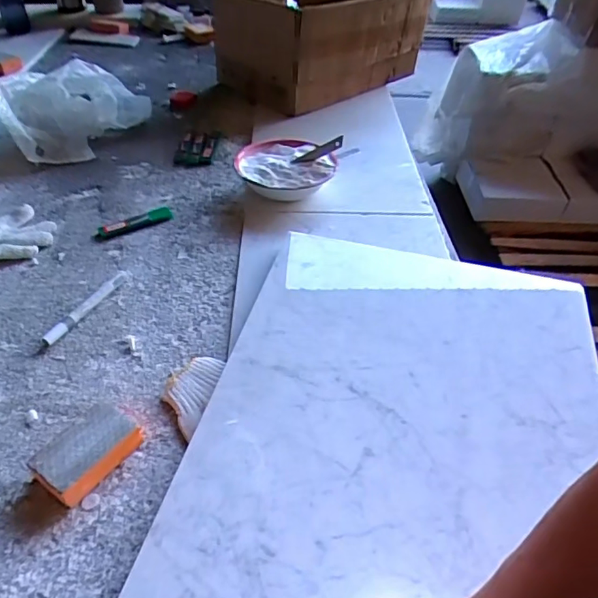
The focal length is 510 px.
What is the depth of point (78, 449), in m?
0.488
